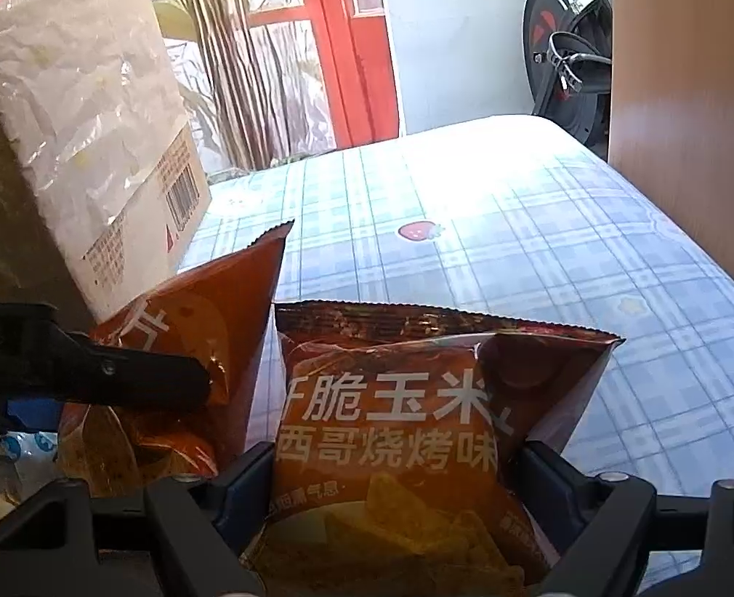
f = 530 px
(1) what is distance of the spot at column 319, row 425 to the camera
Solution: 11.9 centimeters
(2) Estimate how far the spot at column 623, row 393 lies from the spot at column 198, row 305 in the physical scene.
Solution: 18.3 centimeters
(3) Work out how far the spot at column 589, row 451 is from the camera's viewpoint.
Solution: 20.4 centimeters
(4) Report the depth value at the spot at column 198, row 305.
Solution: 19.4 centimeters
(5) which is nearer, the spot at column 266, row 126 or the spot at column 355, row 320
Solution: The spot at column 355, row 320
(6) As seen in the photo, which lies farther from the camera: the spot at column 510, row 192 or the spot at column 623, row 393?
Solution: The spot at column 510, row 192
